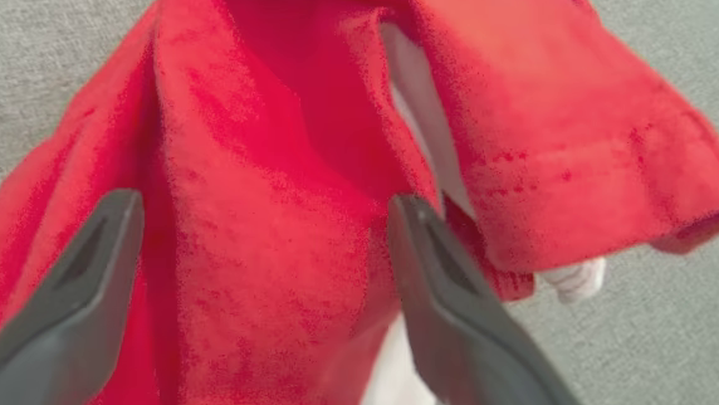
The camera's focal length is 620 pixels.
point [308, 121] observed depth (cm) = 12
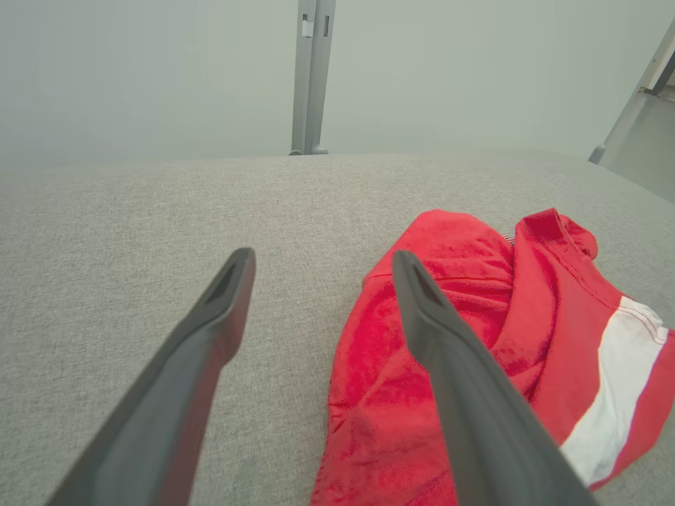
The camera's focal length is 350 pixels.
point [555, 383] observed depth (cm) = 18
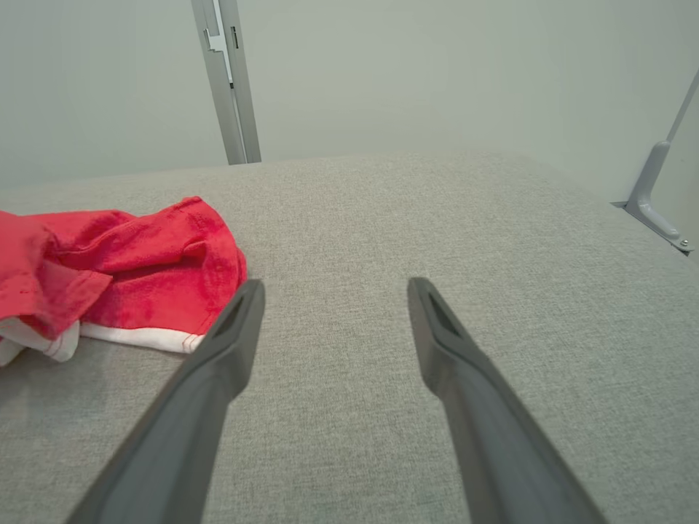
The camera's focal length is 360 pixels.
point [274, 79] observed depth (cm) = 70
